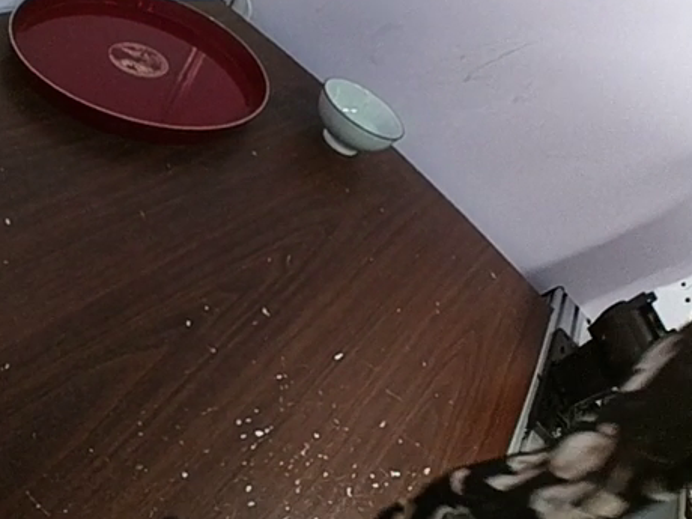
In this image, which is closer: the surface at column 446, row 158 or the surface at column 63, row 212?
The surface at column 63, row 212.
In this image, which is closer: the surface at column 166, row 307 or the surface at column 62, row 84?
The surface at column 166, row 307.
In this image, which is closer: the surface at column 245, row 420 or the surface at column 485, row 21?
The surface at column 245, row 420.
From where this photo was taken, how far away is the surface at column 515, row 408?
0.485 metres.
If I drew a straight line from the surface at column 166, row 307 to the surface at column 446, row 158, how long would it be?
0.521 metres.
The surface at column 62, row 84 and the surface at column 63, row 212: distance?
0.163 metres.
